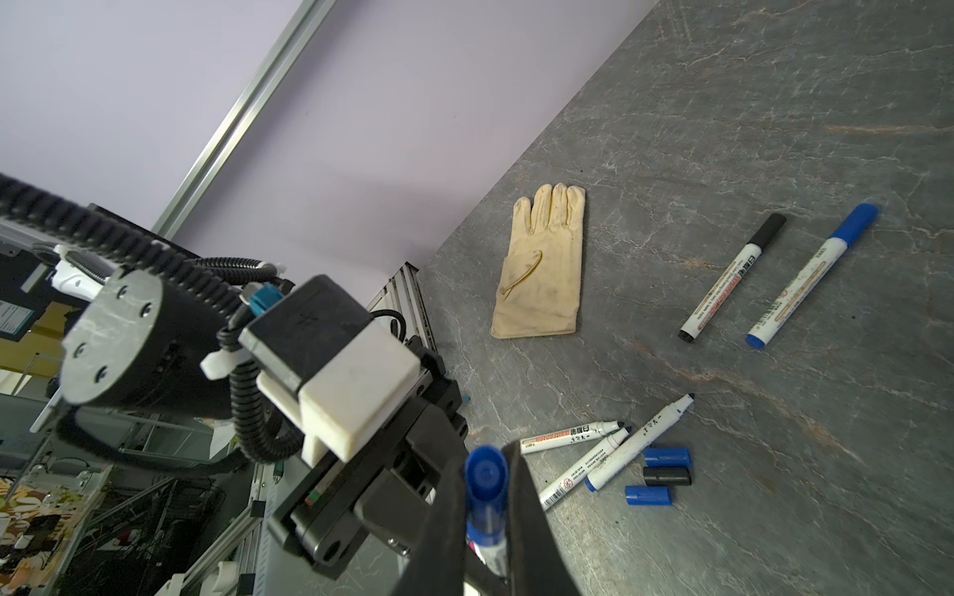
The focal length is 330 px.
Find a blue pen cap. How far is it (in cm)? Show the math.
Position in the image: (862, 216)
Edges: (842, 239), (873, 204)
Size in the image = √((873 - 842)² + (239 - 204)²) = 47 px
Real size ≈ 3.6 cm
Depth = focal length · real size / size in the image = 330 · 3.6 / 47 = 25.3 cm
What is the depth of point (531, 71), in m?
0.623
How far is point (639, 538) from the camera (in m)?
0.278
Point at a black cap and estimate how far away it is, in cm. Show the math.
Position in the image: (773, 224)
Edges: (756, 245), (780, 214)
Size in the image = √((780 - 756)² + (245 - 214)²) = 39 px
Real size ≈ 3.4 cm
Depth = focal length · real size / size in the image = 330 · 3.4 / 39 = 28.8 cm
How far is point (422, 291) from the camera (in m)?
0.676
